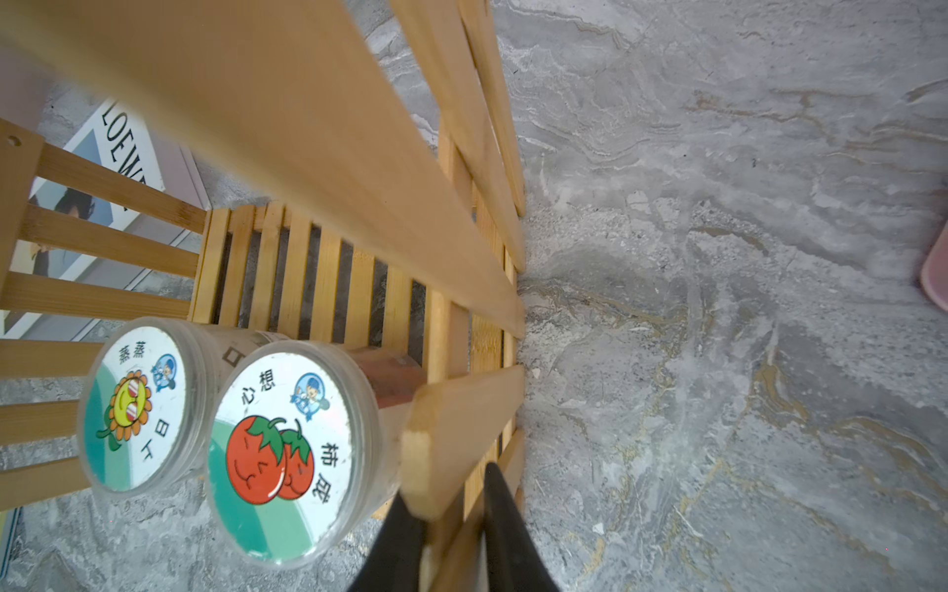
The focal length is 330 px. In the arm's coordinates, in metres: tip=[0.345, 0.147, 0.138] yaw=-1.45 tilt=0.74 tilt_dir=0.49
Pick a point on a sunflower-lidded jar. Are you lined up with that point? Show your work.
Sunflower-lidded jar: pixel (163, 366)
Where the gripper would land if it went straight down: (518, 421)
Gap right in the picture: about -0.159 m
Gap up in the picture: about 0.030 m
Picture right, in the arm's axes = (cos(yaw), sin(yaw)) = (cos(-1.45), sin(-1.45)) = (0.121, -0.993)
Picture up, in the arm's axes = (-sin(yaw), cos(yaw)) = (0.993, 0.121)
Move = gap right * picture right + gap up * picture up = -0.159 * (0.121, -0.993) + 0.030 * (0.993, 0.121) = (0.011, 0.162) m
Target = tip + move = (0.345, 0.147) + (0.011, 0.162) = (0.356, 0.309) m
Length of the move = sqrt(0.011^2 + 0.162^2) = 0.162 m
Lined up (within 0.02 m)? 0.162 >= 0.02, so no
